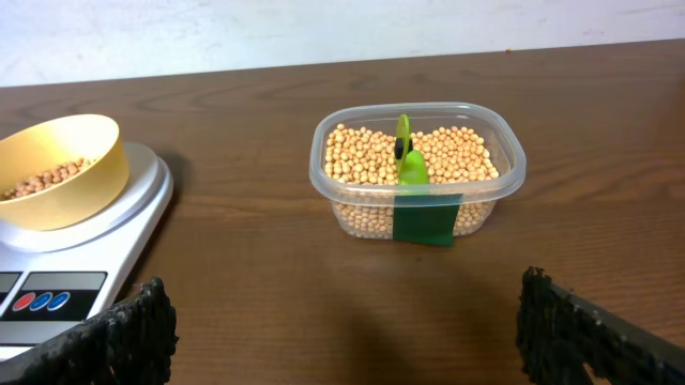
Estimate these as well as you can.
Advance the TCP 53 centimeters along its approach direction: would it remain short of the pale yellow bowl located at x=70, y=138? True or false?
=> False
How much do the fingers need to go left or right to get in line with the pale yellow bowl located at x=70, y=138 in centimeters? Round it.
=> Left: 26 centimeters
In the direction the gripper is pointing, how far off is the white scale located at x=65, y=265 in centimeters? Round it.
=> 15 centimeters
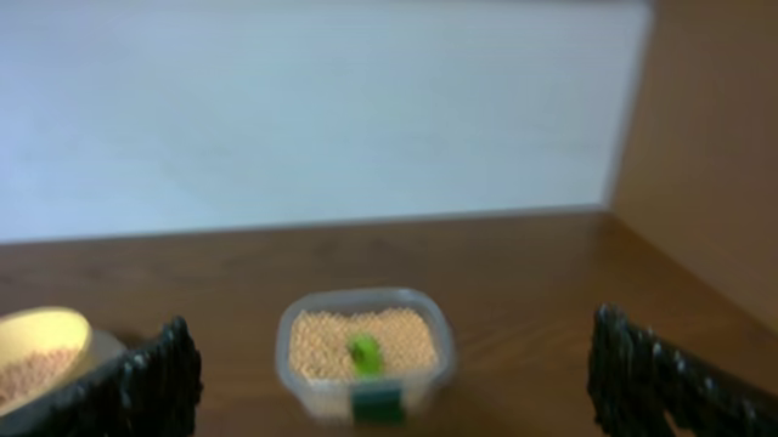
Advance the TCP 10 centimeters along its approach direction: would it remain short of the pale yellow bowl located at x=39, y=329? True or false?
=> True
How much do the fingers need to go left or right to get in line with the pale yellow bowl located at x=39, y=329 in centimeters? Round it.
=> Left: 33 centimeters
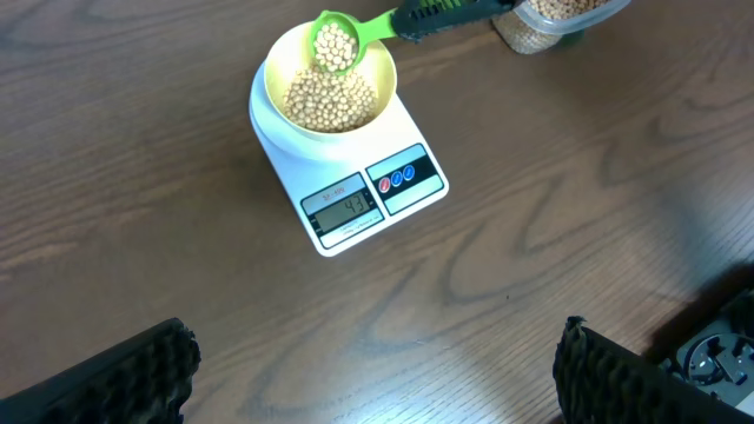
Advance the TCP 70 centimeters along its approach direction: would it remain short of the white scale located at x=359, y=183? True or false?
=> False
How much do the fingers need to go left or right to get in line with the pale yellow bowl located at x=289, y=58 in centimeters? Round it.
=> Left: 9 centimeters
